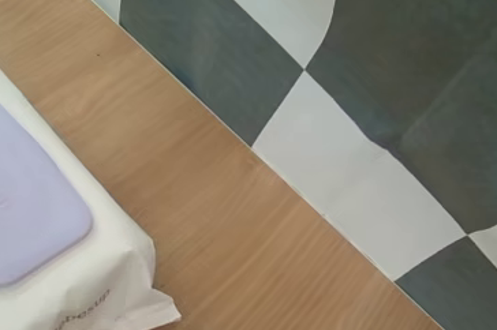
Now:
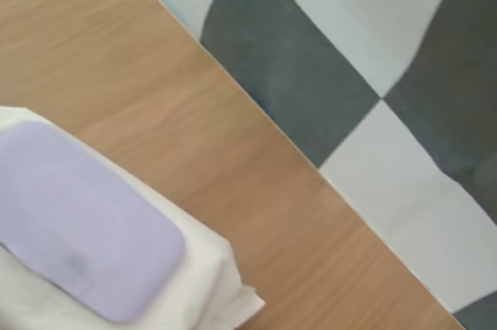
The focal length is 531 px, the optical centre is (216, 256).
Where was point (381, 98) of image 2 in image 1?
[304, 69]
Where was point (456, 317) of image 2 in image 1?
[398, 284]
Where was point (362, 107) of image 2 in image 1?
[286, 79]
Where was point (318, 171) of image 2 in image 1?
[251, 148]
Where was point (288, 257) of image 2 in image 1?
[225, 238]
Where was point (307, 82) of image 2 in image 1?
[231, 58]
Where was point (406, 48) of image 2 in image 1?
[321, 15]
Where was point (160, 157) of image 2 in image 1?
[84, 146]
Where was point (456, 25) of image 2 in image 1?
out of view
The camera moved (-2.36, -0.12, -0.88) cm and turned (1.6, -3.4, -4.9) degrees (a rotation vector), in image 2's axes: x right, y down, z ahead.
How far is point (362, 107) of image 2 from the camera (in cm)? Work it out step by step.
Same point in image 1: (286, 79)
Lens distortion: small
Without the rotation = (286, 79) rotated by (-1.6, 3.4, 4.9) degrees = (332, 102)
Parallax in x = 332 − 362 = -30 px
Pixels from centre = 332 − 216 = 116 px
Depth = (focal length × move right − pixels from centre × move ahead) / parallax = (531 × (-2.36) − 116 × (-0.88)) / (-30) = (-1253.16 − (-102.08)) / (-30) = -1151.08 / (-30) = 38.4 cm
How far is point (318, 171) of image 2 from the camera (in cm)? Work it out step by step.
Same point in image 1: (251, 148)
Lens distortion: small
Without the rotation = (251, 148) rotated by (-1.6, 3.4, 4.9) degrees = (291, 167)
Parallax in x = 291 − 318 = -27 px
Pixels from centre = 291 − 216 = 75 px
Depth = (focal length × move right − pixels from centre × move ahead) / parallax = (531 × (-2.36) − 75 × (-0.88)) / (-27) = (-1253.16 − (-66)) / (-27) = -1187.16 / (-27) = 44.0 cm
